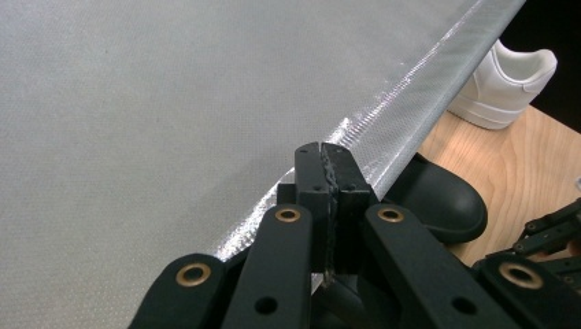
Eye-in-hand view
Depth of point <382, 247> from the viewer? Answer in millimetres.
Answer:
66 millimetres
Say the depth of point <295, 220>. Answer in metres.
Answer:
0.074 metres
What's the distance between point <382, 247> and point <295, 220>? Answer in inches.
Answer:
0.8 inches
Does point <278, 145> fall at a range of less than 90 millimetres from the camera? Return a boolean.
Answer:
false
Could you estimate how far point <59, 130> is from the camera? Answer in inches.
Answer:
5.5 inches
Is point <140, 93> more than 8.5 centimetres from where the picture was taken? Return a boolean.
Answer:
true
